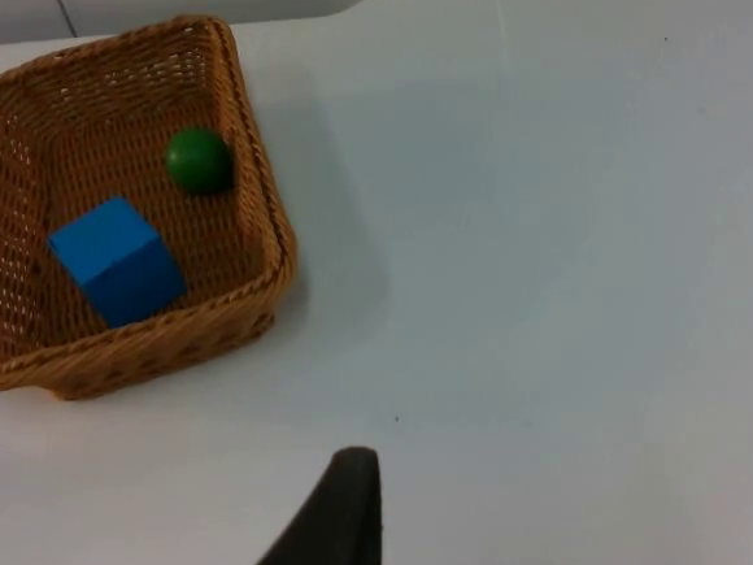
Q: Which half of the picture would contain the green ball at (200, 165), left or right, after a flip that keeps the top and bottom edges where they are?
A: Right
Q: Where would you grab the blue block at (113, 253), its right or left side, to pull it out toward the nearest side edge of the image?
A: Left
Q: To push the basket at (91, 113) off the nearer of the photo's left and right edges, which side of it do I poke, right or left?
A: Right
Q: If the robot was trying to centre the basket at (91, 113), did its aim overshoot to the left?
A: No
